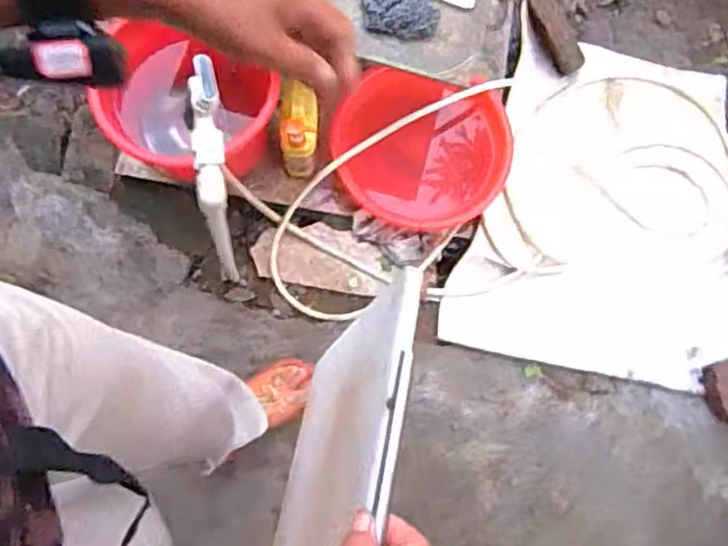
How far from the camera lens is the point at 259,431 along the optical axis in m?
1.202

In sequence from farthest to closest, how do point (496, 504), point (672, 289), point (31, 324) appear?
point (672, 289), point (496, 504), point (31, 324)

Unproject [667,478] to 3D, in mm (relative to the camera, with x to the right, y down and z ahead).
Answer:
(588, 387, 1326)

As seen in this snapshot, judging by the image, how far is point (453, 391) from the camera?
1328 mm

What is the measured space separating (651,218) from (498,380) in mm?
542

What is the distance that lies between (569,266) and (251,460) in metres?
0.775

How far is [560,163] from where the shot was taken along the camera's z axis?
149.8 cm

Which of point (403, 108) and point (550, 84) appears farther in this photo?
point (550, 84)

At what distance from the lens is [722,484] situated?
131.4 cm

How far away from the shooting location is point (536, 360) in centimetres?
133.7

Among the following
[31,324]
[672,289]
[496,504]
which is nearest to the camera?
[31,324]

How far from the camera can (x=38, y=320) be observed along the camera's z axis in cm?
57.4

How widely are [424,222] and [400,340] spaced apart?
2.583 feet

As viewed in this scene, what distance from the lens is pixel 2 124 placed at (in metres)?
1.388

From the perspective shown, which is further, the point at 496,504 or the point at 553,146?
the point at 553,146

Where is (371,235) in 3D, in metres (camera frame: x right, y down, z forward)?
(0.016, -0.085, 1.334)

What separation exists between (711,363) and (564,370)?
0.981 feet

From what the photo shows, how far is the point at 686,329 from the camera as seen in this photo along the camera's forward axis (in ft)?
4.573

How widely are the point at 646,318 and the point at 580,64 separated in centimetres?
64.3

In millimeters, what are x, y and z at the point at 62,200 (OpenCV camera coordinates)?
(-643, -161, 1356)

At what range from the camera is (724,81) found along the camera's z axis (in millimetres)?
1597

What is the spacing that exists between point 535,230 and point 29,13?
4.006 feet

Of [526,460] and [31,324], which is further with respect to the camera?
[526,460]
